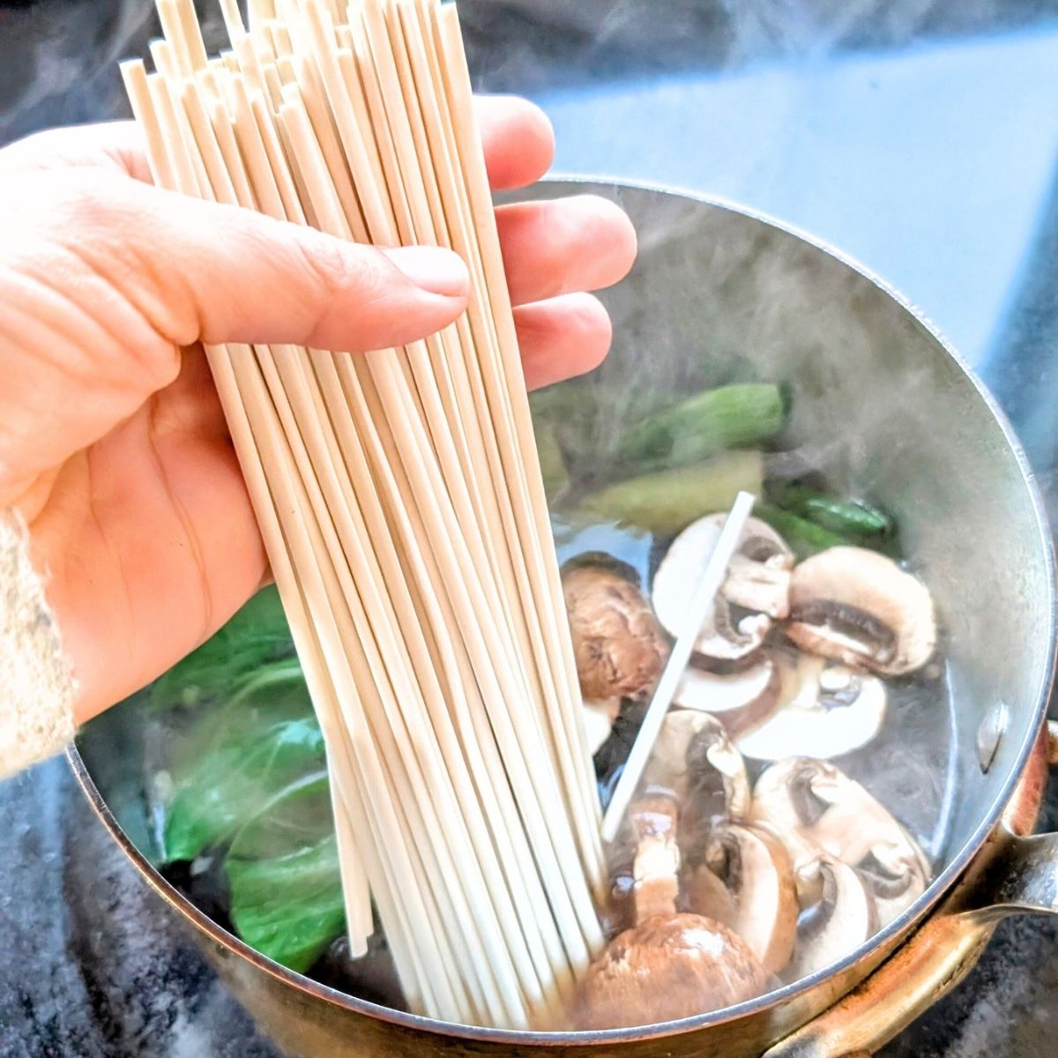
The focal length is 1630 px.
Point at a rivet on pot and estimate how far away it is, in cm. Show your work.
Position in the image: (991, 733)
Edges: (980, 769), (1002, 702)
Apparent span = √((1002 - 980)² + (769 - 702)²) = 71 px
True span ≈ 1.6 cm
Depth = focal length × true span / apparent span = 1630 × 1.6 / 71 = 36.7 cm
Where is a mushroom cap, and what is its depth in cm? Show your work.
Position in the image: (666, 973)
Edges: (577, 996), (751, 954)
Apparent span = √((751 - 577)² + (996 - 954)²) = 179 px
True span ≈ 3.5 cm
Depth = focal length × true span / apparent span = 1630 × 3.5 / 179 = 31.9 cm
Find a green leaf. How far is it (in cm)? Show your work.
Position in the image: (287, 875)
Edges: (284, 964), (296, 782)
Apparent span = √((296 - 284)² + (964 - 782)²) = 182 px
True span ≈ 4.0 cm
Depth = focal length × true span / apparent span = 1630 × 4.0 / 182 = 35.8 cm
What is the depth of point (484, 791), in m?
0.319
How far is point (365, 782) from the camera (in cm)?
31.2
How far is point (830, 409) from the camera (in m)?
0.425
